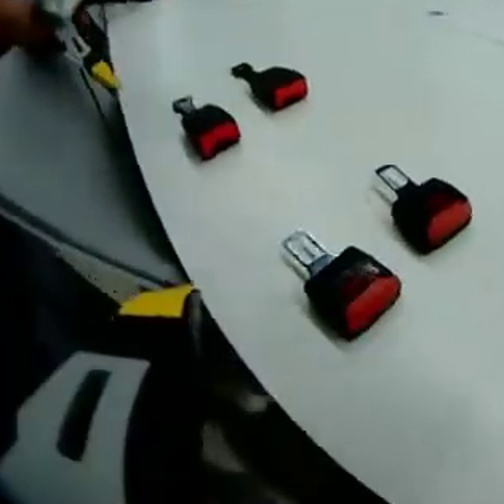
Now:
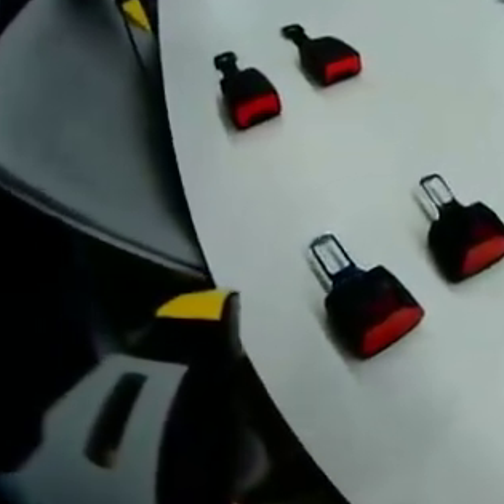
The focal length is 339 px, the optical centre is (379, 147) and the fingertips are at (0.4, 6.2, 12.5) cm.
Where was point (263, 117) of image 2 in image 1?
[224, 145]
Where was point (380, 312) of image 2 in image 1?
[358, 289]
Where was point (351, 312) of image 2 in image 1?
[331, 291]
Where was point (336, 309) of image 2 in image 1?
[316, 295]
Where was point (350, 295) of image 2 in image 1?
[327, 279]
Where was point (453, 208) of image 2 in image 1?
[410, 189]
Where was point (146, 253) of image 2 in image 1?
[130, 272]
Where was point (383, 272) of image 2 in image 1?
[354, 252]
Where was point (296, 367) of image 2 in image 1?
[286, 356]
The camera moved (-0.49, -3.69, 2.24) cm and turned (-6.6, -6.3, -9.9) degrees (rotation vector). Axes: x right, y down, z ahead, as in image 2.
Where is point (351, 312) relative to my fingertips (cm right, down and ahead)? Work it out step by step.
In image 1: (331, 291)
Lens distortion: too large to triangulate
Depth by eye ≈ 18.4 cm
Right of the camera ≈ -1.7 cm
Down from the camera ≈ 9.8 cm
From the fingertips = (right, down, depth) − fingertips = (-1.7, 9.8, 18.4) − (0.4, 6.2, 12.5) = (-2.1, 3.6, 5.9) cm
Between the fingers? no
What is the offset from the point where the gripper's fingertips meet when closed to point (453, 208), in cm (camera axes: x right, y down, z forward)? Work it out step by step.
In image 1: (410, 189)
Lens distortion: small
With the camera's turn undone = (410, 189) rotated by (6.6, 6.3, 9.9) degrees = (443, 158)
Shift in y = 158 − 208 = -50 px
Pixels from centre = 158 − 147 = 11 px
Depth = (focal length × move down − pixels from centre × move ahead) ÷ shift = (339 × (-3.69) − 11 × 2.24) ÷ (-50) = (-1250.91 − 24.64) ÷ (-50) = -1275.55 ÷ (-50) = 25.5 cm
Right of the camera ≈ 5.7 cm
Down from the camera ≈ 4.7 cm
From the fingertips = (right, down, depth) − fingertips = (5.7, 4.7, 25.5) − (0.4, 6.2, 12.5) = (5.3, -1.5, 13.0) cm
Between the fingers? no
